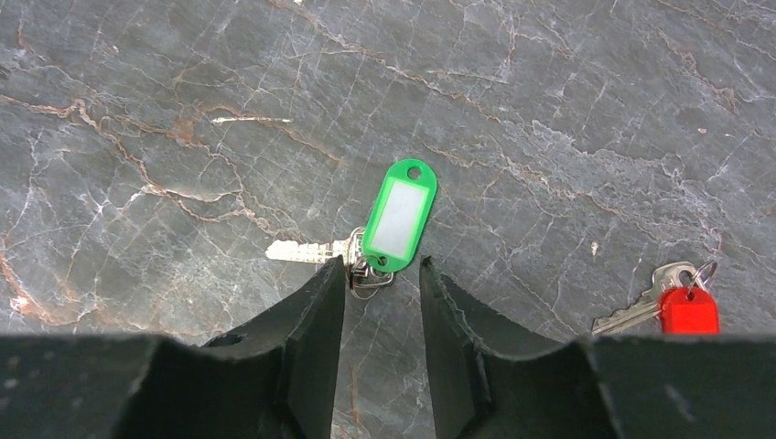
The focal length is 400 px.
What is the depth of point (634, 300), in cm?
16.5
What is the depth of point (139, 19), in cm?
17.2
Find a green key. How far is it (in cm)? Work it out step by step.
Pixel: (408, 191)
Edge pixels: (379, 269), (418, 160)
Apparent size = sqrt((418 - 379)^2 + (269 - 160)^2) = 116 px
Real size: about 4.8 cm
Depth = focal length * real size / apparent size = 400 * 4.8 / 116 = 16.6 cm
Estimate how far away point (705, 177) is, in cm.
17.3
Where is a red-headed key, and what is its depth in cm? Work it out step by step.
Pixel: (688, 310)
Edge pixels: (661, 310), (717, 310)
Apparent size = 717 - 661 = 56 px
Real size: about 2.2 cm
Depth = focal length * real size / apparent size = 400 * 2.2 / 56 = 15.7 cm
